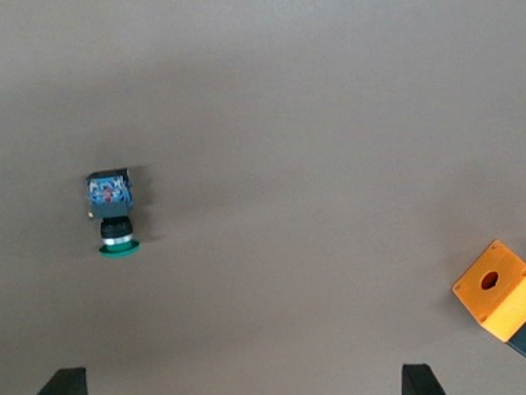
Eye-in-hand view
Would a 42 cm advance of the TCP along its approach vector fall short of the green-capped button located at (113, 212)? (yes/no)

no

How long is a straight line from the fingertips to the orange block located at (512, 294) (centimeters)? Digits only.

40.2

Where does the green-capped button located at (113, 212) sit, left or right, with respect to the gripper?

left

